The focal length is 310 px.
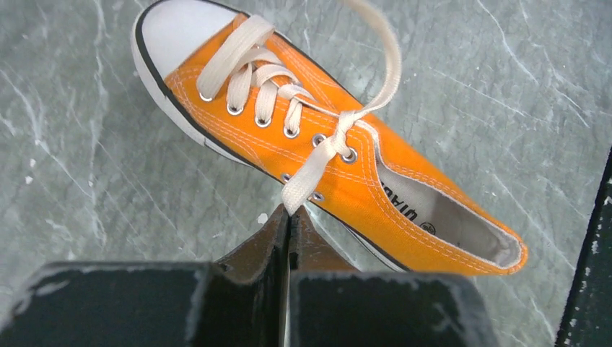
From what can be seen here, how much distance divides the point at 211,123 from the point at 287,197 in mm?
74

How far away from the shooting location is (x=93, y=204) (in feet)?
0.634

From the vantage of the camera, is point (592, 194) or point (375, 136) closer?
point (375, 136)

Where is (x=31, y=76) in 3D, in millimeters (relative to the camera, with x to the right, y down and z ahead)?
(-180, -65, 202)

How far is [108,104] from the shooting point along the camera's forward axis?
0.206 metres

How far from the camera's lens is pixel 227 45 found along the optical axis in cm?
16.0

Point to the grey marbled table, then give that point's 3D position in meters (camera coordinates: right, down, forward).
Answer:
(505, 87), at (0.164, -0.072, 0.252)

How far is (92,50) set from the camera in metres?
0.211

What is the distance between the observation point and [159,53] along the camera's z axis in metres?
0.174

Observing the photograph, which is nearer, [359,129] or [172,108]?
[359,129]

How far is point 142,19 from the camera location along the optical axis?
17.6cm

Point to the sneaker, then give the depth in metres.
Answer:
(361,184), 0.163 metres

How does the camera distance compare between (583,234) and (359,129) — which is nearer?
(359,129)

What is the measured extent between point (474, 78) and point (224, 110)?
20.2cm

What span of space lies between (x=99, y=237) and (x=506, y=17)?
35.5 cm

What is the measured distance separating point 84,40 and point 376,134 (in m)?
0.209

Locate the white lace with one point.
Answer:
[312, 168]

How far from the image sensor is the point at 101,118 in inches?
8.02

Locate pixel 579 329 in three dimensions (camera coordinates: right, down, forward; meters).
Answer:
(0.198, 0.111, 0.222)

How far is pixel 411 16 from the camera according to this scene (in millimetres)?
252
